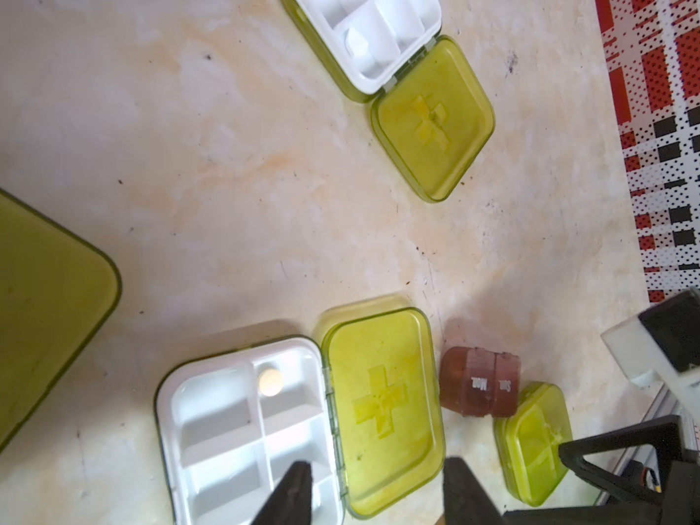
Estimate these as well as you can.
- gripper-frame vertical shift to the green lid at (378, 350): 1.1 inches down
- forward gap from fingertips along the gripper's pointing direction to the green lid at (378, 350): 3.7 inches
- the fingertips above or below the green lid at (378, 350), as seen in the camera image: below
